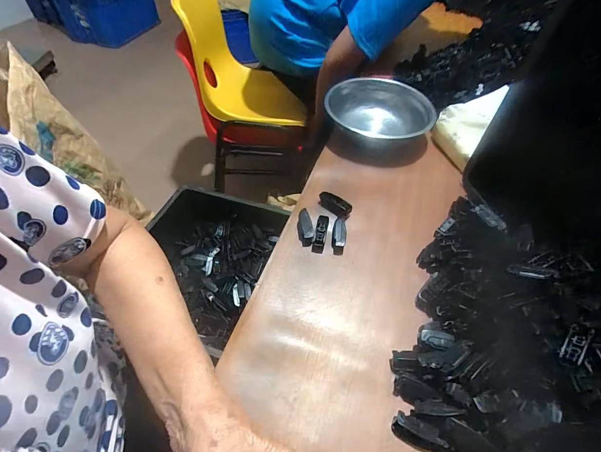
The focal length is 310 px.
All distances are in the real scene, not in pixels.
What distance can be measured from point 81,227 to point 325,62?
2.709ft

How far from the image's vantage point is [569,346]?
0.306m

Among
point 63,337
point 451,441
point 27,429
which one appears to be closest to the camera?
point 27,429

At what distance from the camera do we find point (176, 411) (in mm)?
229

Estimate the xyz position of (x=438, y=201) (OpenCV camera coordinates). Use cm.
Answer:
(22.5, -3.9, 50.4)

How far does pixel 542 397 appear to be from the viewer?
11.22 inches

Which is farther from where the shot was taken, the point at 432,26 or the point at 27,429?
the point at 432,26

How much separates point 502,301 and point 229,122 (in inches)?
35.91

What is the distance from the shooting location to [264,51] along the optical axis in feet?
3.004

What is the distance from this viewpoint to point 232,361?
1.118 feet

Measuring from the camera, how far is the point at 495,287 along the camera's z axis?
348mm

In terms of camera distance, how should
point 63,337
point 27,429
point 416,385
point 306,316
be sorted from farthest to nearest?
point 306,316 > point 416,385 > point 63,337 > point 27,429

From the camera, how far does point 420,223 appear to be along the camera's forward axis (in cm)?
47.5

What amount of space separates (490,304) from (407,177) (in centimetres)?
27.6

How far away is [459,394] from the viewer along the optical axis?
298 mm

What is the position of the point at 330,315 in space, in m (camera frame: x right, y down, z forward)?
(0.037, 0.111, 0.385)

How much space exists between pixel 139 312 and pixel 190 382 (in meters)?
0.085

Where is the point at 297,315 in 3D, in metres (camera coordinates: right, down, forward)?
(-0.003, 0.110, 0.384)

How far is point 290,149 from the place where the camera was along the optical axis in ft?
3.566

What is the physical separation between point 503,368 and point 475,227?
0.199 metres

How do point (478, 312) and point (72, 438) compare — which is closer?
point (72, 438)

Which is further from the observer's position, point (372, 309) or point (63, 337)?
point (372, 309)

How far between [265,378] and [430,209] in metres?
0.349
